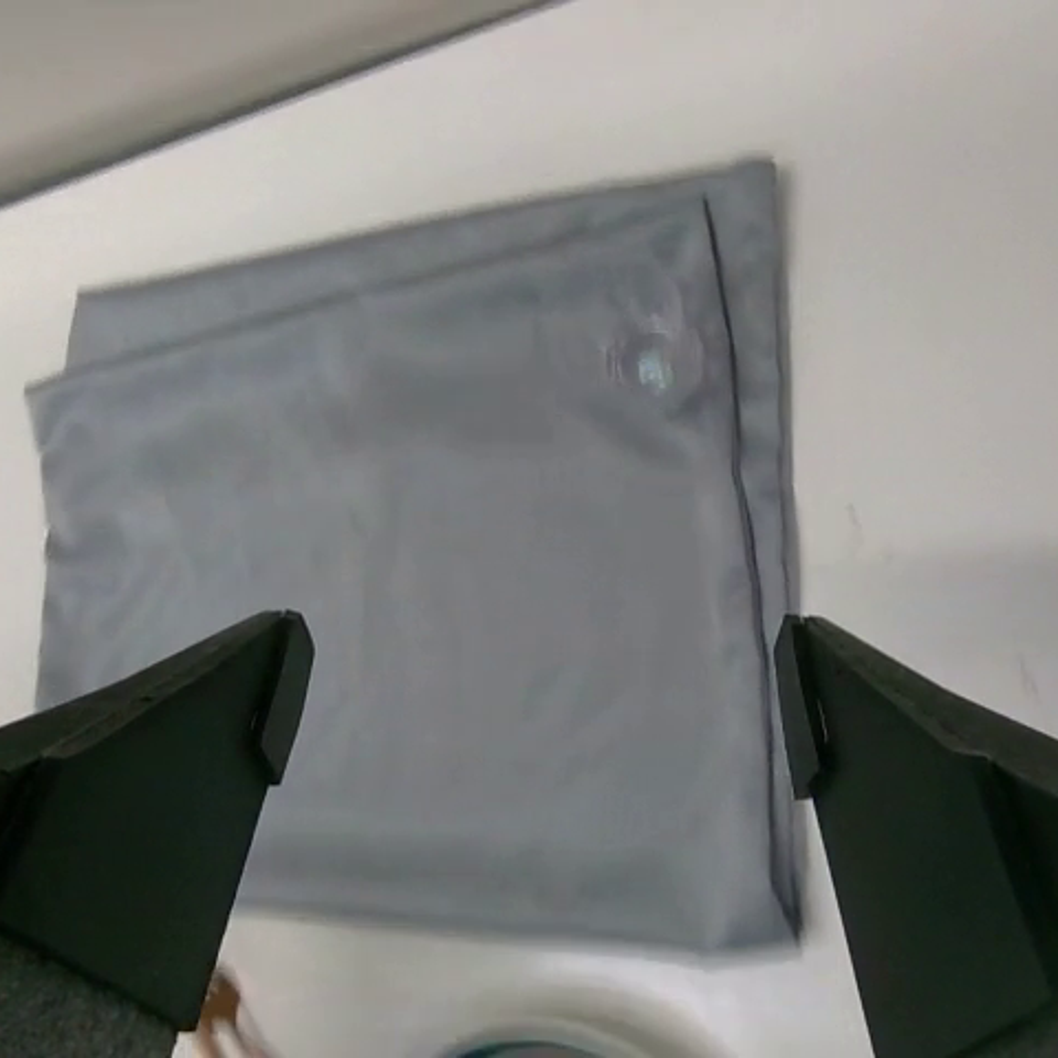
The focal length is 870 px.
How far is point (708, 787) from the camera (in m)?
0.384
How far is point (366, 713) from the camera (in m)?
0.456
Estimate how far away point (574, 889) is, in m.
0.405
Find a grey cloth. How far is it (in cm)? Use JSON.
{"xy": [492, 463], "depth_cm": 43.7}
